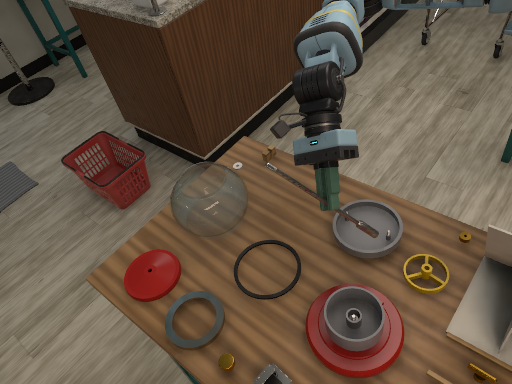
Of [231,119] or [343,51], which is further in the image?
[231,119]

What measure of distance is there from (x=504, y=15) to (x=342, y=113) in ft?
5.07

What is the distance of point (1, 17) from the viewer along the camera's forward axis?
323.4 cm

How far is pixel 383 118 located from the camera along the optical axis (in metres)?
2.37

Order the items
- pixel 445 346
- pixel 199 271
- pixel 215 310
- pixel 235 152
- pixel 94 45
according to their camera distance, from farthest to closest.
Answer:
pixel 94 45
pixel 235 152
pixel 199 271
pixel 215 310
pixel 445 346

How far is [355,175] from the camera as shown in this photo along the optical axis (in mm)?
2104

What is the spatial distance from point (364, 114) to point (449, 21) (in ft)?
4.06

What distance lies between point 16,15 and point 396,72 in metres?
2.99

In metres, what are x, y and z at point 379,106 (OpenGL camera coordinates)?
(0.741, 0.513, -2.456)

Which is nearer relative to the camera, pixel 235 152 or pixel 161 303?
pixel 161 303

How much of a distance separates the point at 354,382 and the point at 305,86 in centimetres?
51.3

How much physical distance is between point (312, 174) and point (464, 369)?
548 millimetres

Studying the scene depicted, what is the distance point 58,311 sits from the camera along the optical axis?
6.048 ft

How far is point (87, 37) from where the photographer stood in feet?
7.13

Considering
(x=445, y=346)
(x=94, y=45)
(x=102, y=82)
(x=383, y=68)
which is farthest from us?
(x=102, y=82)

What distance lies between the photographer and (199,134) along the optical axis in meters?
2.12

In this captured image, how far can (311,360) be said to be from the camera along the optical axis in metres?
0.74

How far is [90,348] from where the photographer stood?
1692 millimetres

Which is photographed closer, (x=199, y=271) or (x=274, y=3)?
(x=199, y=271)

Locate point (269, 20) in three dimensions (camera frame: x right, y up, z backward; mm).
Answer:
(73, 926, -2210)

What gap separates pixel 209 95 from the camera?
2.07 m

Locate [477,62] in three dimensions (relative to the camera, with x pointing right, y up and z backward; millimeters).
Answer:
(1402, 820, -2591)

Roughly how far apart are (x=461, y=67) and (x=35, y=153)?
2825 mm
